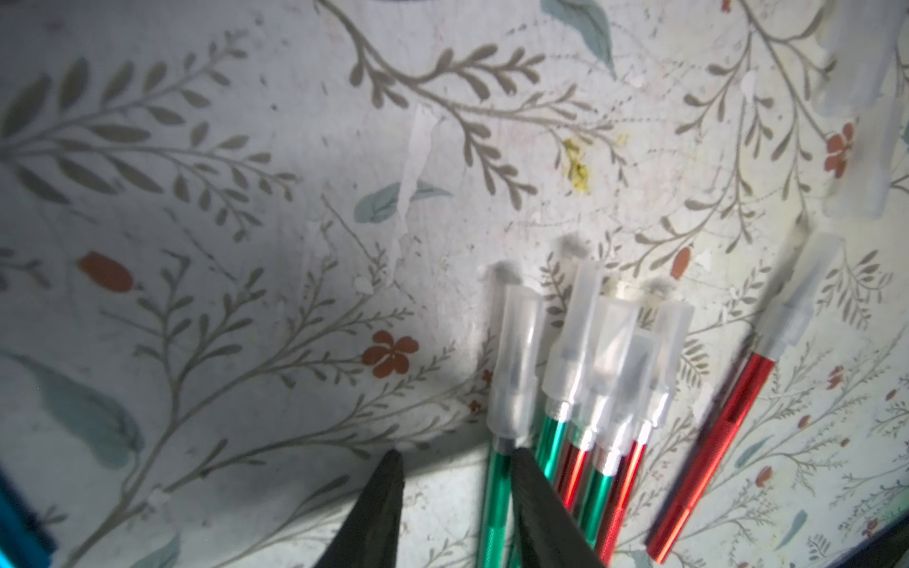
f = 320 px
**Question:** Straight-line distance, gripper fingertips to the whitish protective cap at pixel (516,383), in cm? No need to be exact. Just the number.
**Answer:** 3

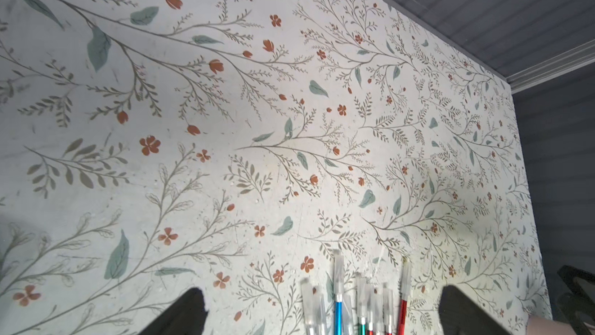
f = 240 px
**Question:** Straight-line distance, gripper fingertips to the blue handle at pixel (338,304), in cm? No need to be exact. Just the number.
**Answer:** 21

